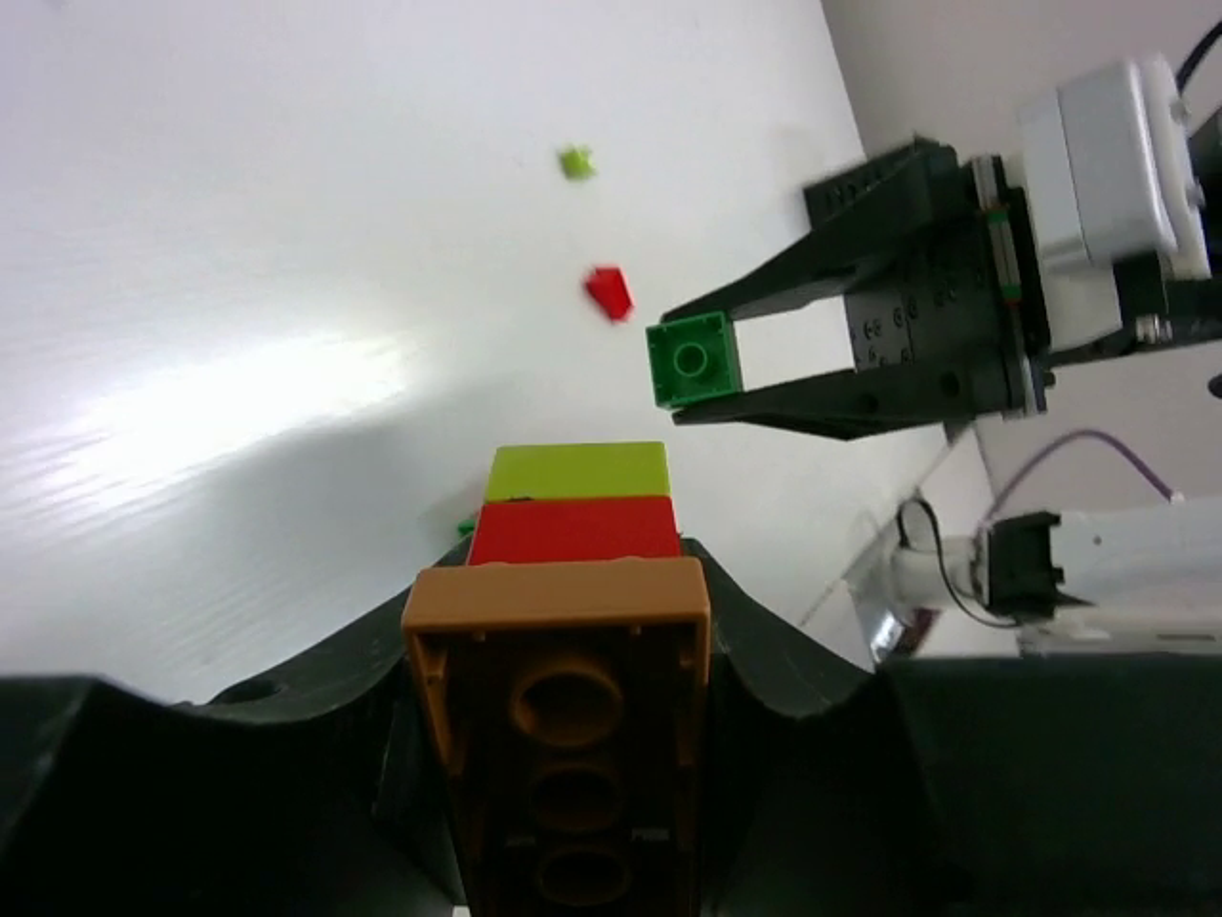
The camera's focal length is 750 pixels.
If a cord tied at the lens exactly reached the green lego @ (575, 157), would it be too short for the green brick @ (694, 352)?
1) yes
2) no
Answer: 2
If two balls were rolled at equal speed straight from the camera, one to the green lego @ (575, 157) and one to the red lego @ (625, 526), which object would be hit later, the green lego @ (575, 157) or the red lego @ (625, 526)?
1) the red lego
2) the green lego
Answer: 2
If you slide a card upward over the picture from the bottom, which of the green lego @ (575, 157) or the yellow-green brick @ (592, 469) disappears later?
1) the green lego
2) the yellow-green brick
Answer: 1
